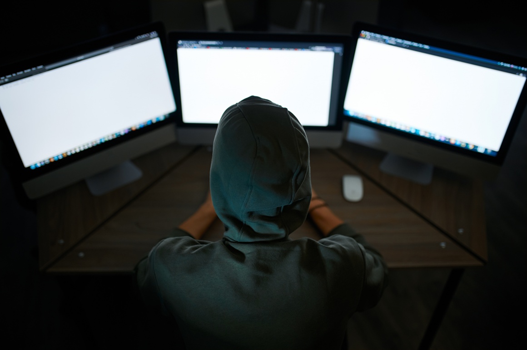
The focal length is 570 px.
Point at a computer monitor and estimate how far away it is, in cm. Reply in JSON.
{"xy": [259, 76], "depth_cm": 172.5}
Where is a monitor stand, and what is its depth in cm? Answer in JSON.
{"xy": [113, 178], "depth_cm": 185.0}
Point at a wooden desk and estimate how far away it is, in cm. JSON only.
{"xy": [186, 187], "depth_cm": 184.3}
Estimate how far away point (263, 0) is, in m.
2.154
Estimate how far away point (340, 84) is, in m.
1.737
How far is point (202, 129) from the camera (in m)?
1.837
